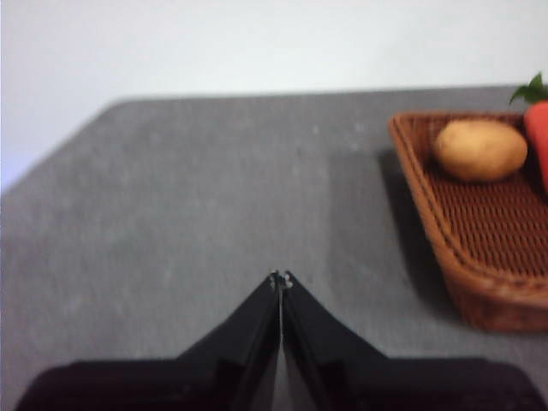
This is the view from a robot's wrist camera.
[request] how wide would u say the rounded yellow-brown potato is
[reply] 60 mm
[request] Using depth, how far is the brown woven wicker basket at (485, 230) from the rounded yellow-brown potato at (476, 150)?
[reply] 81 mm
[request] Let me know the depth of the brown woven wicker basket.
[reply] 329 mm
